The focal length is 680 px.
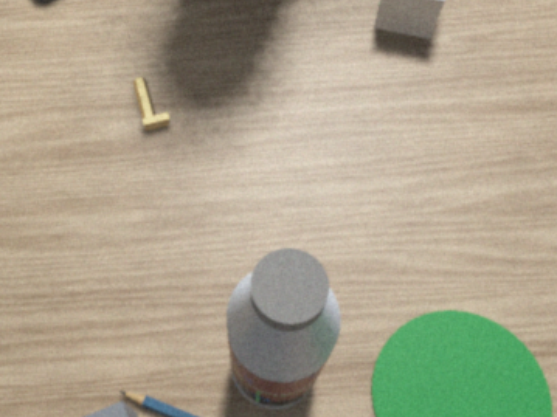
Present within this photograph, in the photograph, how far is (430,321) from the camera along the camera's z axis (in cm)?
42.1

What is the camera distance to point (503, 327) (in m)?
0.42

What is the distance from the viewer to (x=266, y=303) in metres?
0.26

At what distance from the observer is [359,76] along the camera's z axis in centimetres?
49.5

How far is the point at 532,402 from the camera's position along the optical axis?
0.41m

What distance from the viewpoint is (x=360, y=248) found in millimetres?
442

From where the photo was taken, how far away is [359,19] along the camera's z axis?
51.6 centimetres

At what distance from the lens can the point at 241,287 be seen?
30.0cm
